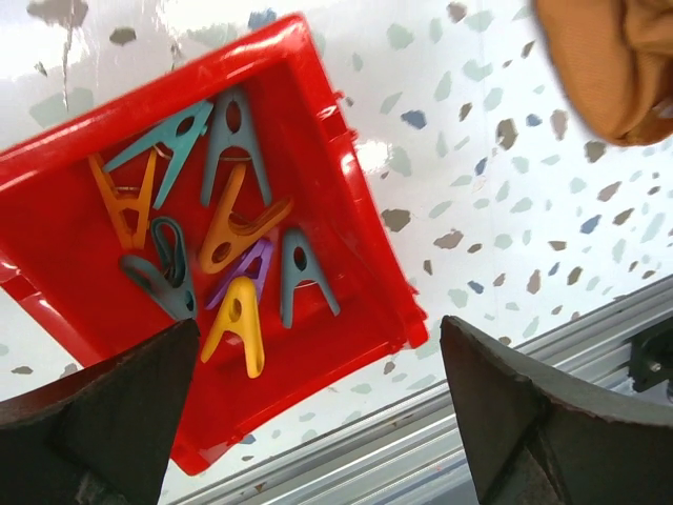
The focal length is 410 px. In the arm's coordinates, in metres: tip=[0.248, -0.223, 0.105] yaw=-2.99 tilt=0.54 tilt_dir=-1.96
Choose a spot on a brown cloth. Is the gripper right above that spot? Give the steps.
Brown cloth: at (611, 46)
Going straight down, the gripper lands at: (281, 247)
Error right in the picture ≈ 0.209 m
Error up in the picture ≈ 0.107 m
Picture right, in the arm's axes = (cos(yaw), sin(yaw)) = (cos(-2.99), sin(-2.99)) = (-0.989, -0.151)
Picture up, in the arm's axes = (-sin(yaw), cos(yaw)) = (0.151, -0.989)
Move = error right × picture right + error up × picture up = 0.209 × (-0.989, -0.151) + 0.107 × (0.151, -0.989) = (-0.191, -0.137) m
New position = tip + move = (0.248, -0.223) + (-0.191, -0.137) = (0.057, -0.360) m
Length of the move = √((-0.191)² + (-0.137)²) = 0.235 m
Lined up (within 0.02 m)? 0.235 ≥ 0.02, so no
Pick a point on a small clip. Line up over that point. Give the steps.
Small clip: at (164, 134)
Going straight down, the gripper lands at: (281, 247)
Error right in the picture ≈ -0.049 m
Error up in the picture ≈ 0.060 m
Picture right, in the arm's axes = (cos(yaw), sin(yaw)) = (cos(-2.99), sin(-2.99)) = (-0.989, -0.151)
Picture up, in the arm's axes = (-sin(yaw), cos(yaw)) = (0.151, -0.989)
Move = error right × picture right + error up × picture up = -0.049 × (-0.989, -0.151) + 0.060 × (0.151, -0.989) = (0.058, -0.052) m
New position = tip + move = (0.248, -0.223) + (0.058, -0.052) = (0.306, -0.275) m
Length of the move = √(0.058² + (-0.052)²) = 0.078 m
Lined up before moving (within 0.02 m)? 0.078 ≥ 0.02, so no
